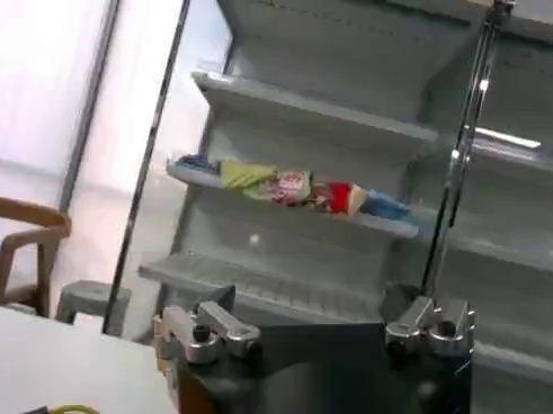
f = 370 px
The range from the camera to pixel 542,312 is 1.3 m.
Measured from the camera, pixel 377,234 is 1.6 m away.
The additional distance from the camera to pixel 204,158, beyond pixel 425,275, is 0.3 m.
Along the camera's viewing axis, pixel 63,77 is 2.0 m out.
